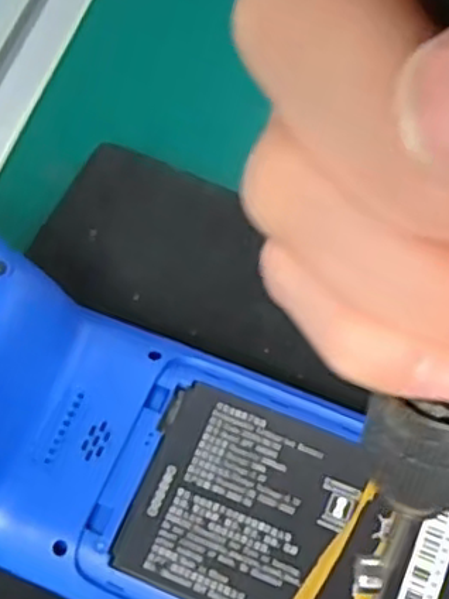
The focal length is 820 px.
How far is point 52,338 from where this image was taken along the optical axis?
0.23 meters

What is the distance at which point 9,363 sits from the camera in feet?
0.72

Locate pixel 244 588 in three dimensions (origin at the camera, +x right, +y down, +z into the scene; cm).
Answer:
(0.5, 7.6, 20.8)

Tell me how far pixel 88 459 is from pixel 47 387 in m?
0.02

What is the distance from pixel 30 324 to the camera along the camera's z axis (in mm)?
222

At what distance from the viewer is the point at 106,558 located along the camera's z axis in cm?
21.3

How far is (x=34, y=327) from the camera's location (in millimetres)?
223

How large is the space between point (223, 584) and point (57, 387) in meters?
0.07

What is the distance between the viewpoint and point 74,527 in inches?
8.50

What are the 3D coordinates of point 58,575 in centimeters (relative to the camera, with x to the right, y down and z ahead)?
(-4.5, 7.5, 21.4)

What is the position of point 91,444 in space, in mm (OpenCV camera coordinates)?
(-37, 41, 224)

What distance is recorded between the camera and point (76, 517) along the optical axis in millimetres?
217

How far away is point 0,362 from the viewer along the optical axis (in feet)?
0.71

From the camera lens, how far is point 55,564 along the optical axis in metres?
0.21
